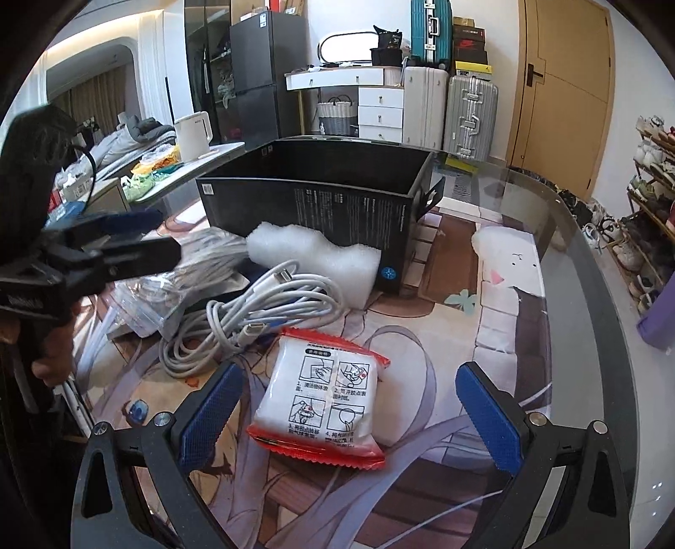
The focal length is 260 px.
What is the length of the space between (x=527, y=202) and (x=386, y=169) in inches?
10.75

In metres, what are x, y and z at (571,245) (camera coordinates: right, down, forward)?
(0.299, -0.064, 0.252)

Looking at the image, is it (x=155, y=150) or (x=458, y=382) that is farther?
(x=155, y=150)

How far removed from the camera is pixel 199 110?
2015mm

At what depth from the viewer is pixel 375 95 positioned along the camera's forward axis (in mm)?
1482

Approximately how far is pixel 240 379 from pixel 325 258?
0.088m

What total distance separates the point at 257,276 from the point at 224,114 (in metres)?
2.885

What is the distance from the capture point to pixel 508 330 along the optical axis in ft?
0.507

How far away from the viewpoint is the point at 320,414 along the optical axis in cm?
10.0

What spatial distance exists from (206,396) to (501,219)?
0.324 metres

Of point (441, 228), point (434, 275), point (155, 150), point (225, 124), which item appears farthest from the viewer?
point (225, 124)

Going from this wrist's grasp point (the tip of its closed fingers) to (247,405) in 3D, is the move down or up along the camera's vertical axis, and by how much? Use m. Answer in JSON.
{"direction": "down", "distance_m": 0.025}

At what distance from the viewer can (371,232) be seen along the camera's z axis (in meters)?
0.151

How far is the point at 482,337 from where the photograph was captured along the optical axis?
0.501 ft

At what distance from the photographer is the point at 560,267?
0.211 metres

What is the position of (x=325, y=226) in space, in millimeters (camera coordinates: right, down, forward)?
(-16, -42, 161)

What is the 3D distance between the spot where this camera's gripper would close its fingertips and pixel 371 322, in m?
0.041

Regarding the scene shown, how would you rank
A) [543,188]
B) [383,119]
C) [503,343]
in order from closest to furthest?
[503,343] < [543,188] < [383,119]

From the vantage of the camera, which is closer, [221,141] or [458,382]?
[458,382]

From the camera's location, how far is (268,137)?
1998mm

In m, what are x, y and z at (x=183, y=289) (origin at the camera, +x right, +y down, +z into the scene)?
(-0.099, -0.002, 0.131)

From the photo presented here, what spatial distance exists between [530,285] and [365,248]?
153 mm

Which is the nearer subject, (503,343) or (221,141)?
(503,343)

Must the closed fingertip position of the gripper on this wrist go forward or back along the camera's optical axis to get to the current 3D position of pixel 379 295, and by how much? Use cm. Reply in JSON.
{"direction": "forward", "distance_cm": 5.1}

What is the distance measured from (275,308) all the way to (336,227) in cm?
6.6

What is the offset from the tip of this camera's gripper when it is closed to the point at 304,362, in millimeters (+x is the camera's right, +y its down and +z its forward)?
(-22, -4, -13)

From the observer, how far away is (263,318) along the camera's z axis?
0.411 feet
